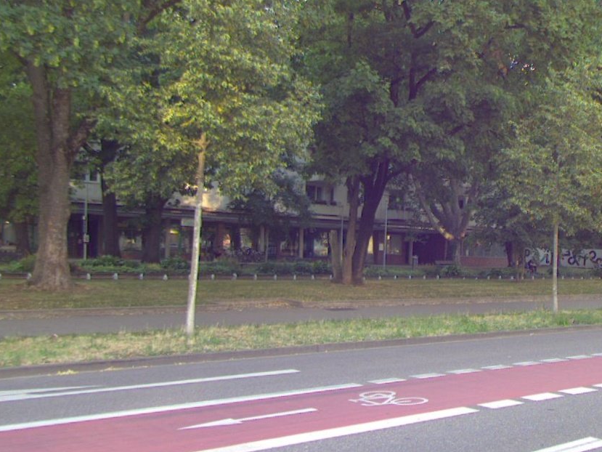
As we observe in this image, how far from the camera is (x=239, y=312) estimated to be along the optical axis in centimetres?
1714

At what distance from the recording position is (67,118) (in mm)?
20194

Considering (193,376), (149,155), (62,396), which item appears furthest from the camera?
(149,155)

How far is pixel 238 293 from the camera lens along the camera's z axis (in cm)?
1986

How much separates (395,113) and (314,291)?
19.2ft

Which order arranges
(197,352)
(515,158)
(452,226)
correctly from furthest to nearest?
1. (452,226)
2. (515,158)
3. (197,352)

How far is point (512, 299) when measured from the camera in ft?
74.6

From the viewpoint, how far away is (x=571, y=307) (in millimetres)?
20302

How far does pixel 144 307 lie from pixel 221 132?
6.38 metres

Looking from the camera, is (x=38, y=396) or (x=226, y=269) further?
(x=226, y=269)

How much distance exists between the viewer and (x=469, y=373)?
9373 millimetres

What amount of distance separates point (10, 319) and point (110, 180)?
12.3 ft

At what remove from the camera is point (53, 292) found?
17837 millimetres

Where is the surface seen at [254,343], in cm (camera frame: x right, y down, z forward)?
(-75, 187, 1204)

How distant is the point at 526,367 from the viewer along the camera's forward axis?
991cm

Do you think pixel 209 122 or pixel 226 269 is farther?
pixel 226 269

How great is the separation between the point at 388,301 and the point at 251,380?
462 inches

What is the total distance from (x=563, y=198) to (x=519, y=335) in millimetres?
4769

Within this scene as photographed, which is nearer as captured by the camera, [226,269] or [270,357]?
[270,357]

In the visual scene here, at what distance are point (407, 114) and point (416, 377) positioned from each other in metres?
9.82

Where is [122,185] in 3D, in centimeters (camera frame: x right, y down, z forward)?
(-304, -66, 1309)

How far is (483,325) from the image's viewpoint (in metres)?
14.9

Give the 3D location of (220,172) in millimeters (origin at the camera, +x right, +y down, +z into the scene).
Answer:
(-1277, -830, 12080)
